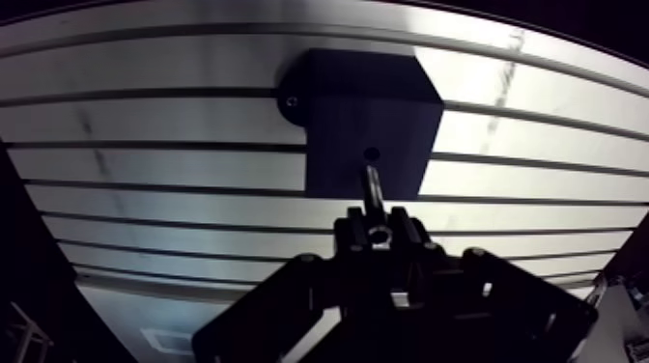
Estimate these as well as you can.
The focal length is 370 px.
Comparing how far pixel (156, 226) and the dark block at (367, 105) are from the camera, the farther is pixel (156, 226).
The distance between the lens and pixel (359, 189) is twenty-three centimetres.
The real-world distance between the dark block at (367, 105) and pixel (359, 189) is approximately six centimetres.
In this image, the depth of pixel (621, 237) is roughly thirty-nine centimetres.
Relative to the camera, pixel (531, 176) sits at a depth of thirty-two centimetres.
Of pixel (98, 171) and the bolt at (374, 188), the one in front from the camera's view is the bolt at (374, 188).
